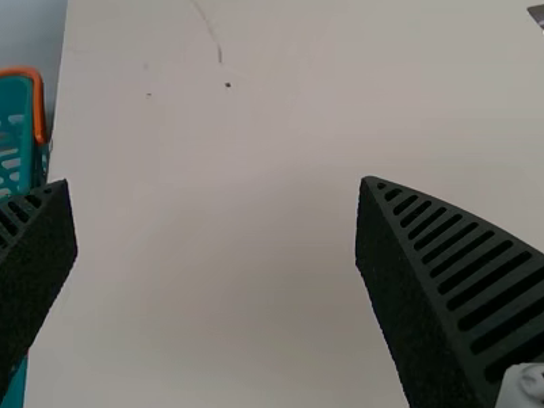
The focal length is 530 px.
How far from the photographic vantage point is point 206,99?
0.371 metres

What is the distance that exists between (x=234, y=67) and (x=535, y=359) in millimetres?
339

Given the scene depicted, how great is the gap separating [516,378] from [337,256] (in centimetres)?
22.3

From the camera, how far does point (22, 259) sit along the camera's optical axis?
0.104 metres

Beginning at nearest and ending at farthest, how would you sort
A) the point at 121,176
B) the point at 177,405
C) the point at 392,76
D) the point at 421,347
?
the point at 421,347 → the point at 177,405 → the point at 121,176 → the point at 392,76

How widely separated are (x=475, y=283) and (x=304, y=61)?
0.314 metres

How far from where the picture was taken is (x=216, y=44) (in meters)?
0.405

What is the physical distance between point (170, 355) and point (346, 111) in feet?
0.626

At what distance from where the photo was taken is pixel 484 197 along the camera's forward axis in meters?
0.307

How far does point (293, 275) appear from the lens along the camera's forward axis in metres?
0.289

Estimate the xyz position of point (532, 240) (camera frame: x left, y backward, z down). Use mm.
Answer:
(-139, -290, 19)

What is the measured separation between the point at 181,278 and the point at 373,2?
0.271 metres

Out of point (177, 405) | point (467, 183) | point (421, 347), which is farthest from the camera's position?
point (467, 183)

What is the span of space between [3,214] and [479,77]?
0.331m

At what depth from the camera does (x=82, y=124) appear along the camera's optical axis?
36.8 cm

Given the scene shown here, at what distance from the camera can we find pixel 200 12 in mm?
430

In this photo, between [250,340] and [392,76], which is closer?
[250,340]

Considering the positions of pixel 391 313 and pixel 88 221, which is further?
pixel 88 221

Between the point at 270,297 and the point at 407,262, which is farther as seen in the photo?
the point at 270,297

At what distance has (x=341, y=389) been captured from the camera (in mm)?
253

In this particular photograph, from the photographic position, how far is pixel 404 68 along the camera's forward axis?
37.1 cm

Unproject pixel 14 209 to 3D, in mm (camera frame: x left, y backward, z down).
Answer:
(57, -114, 1)

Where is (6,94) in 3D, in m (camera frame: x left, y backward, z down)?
(0.248, -0.478, -0.103)
